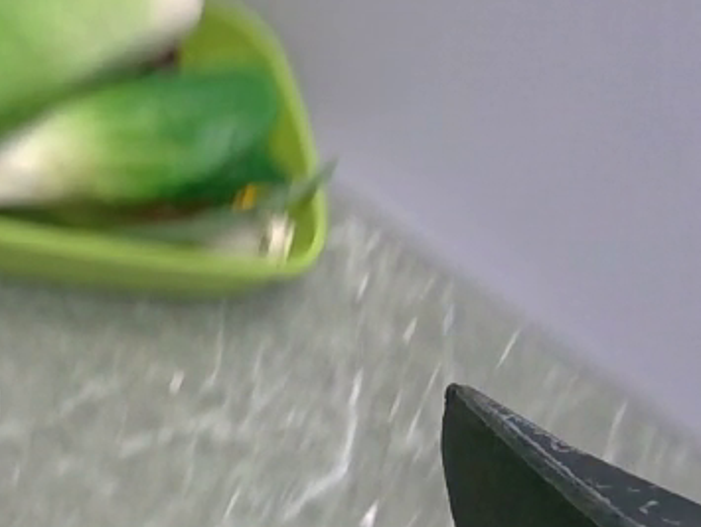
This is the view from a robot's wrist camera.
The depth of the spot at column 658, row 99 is 26 inches.
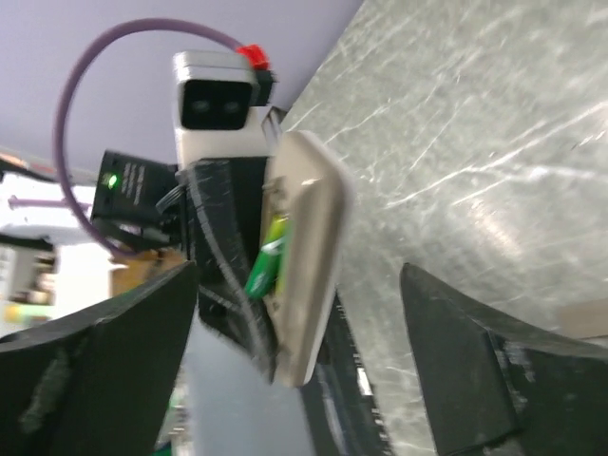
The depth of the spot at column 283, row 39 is 24 inches.
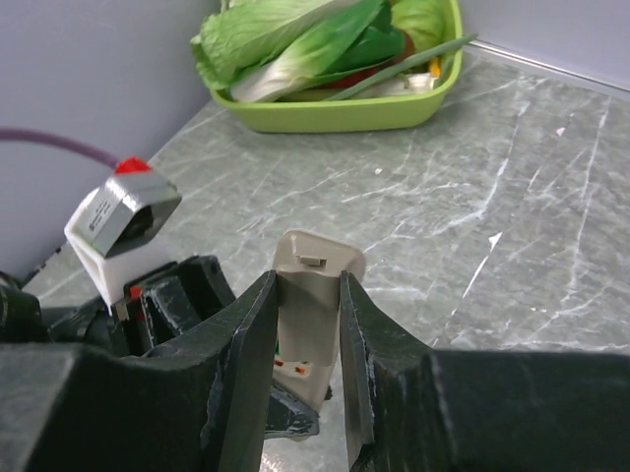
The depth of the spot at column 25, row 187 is 21 inches.
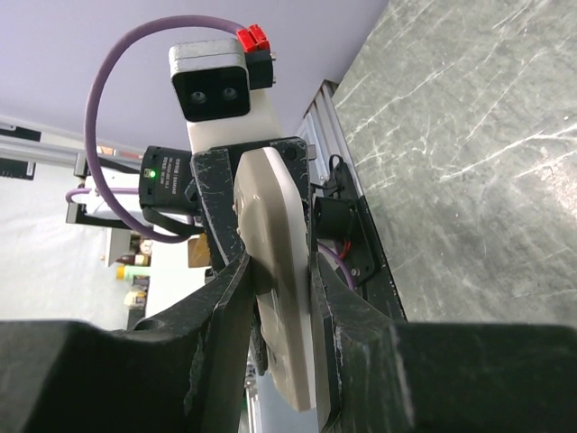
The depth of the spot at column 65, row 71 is 23 inches.
